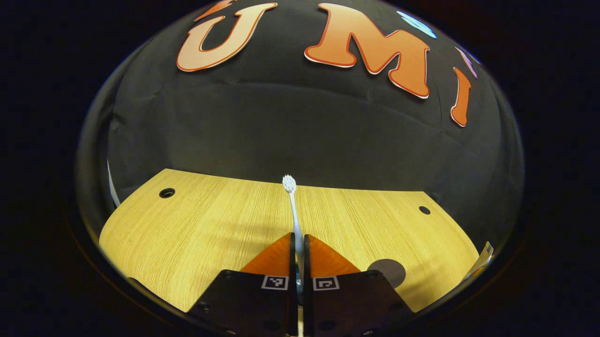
What depth does the camera see the point at x=392, y=108 at?
31.1 cm
What depth does the camera see the point at x=263, y=256 at?
9.7 cm
What depth does the camera see the point at x=225, y=83 at?
27.5 cm
What depth does the camera see the point at x=188, y=237 at?
20.6 cm
